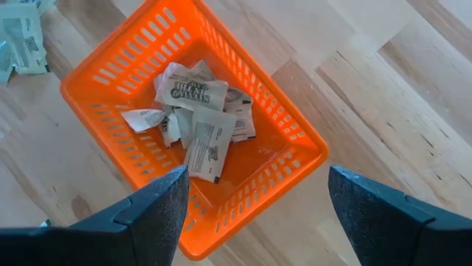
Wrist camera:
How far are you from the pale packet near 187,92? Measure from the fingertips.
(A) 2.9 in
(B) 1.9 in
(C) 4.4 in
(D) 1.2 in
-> C
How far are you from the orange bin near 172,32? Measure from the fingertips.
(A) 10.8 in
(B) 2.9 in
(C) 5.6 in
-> C
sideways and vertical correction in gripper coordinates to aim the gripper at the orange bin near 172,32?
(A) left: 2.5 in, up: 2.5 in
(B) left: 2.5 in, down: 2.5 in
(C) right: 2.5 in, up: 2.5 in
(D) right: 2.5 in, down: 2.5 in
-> A
